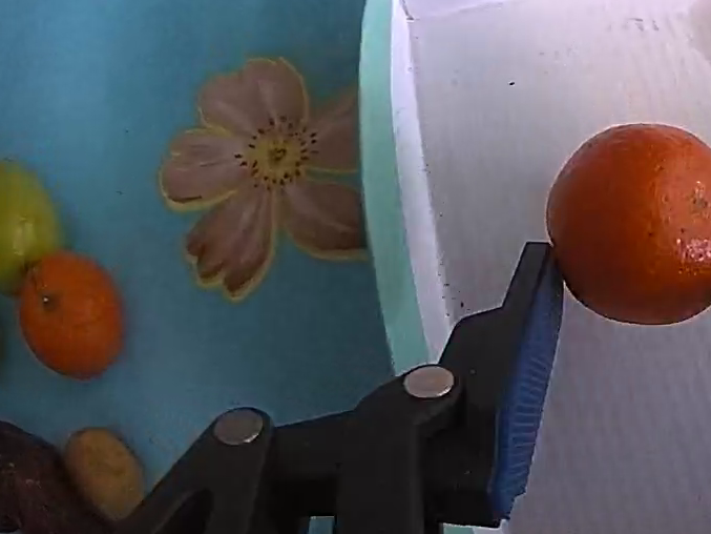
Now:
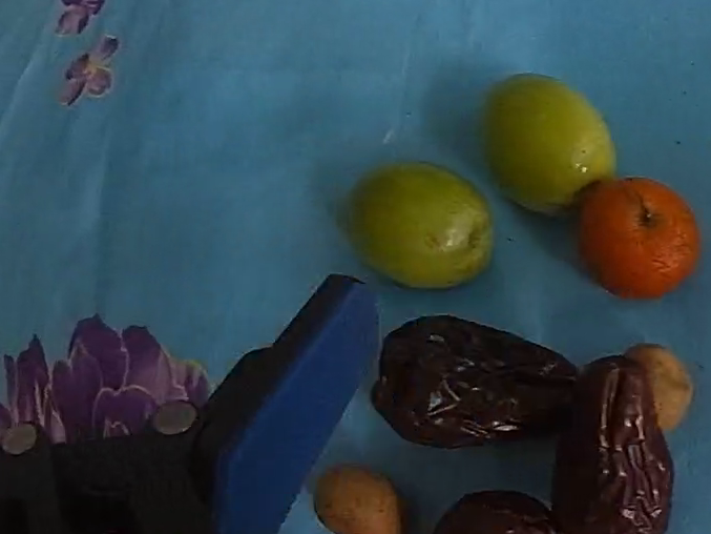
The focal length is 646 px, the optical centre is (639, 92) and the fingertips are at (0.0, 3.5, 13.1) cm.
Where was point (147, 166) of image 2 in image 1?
out of view
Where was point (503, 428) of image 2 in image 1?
[11, 518]
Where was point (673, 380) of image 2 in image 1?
[107, 466]
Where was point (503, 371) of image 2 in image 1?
out of view
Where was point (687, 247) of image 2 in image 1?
[94, 322]
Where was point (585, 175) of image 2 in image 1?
[21, 258]
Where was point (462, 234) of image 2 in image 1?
out of view
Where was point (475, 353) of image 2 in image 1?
out of view
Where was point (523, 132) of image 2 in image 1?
out of view
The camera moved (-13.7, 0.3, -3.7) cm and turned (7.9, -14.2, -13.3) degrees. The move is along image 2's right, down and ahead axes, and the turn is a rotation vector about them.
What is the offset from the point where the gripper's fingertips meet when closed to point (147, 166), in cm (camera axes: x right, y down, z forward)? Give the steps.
Same point in image 1: out of view, so can't triangulate
Estimated depth: about 20.7 cm
Right of the camera: about -20.1 cm
Down from the camera: about 3.0 cm
From the fingertips = (right, down, depth) - fingertips = (-20.1, 3.0, 20.7) - (0.0, 3.5, 13.1) = (-20.1, -0.5, 7.6) cm
Between the fingers? no
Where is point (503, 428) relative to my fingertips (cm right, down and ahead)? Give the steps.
Same point in image 1: (11, 518)
Lens distortion: too large to triangulate
Estimated depth: about 14.6 cm
Right of the camera: about -3.5 cm
Down from the camera: about 8.5 cm
From the fingertips = (right, down, depth) - fingertips = (-3.5, 8.5, 14.6) - (0.0, 3.5, 13.1) = (-3.5, 5.0, 1.5) cm
Between the fingers? no
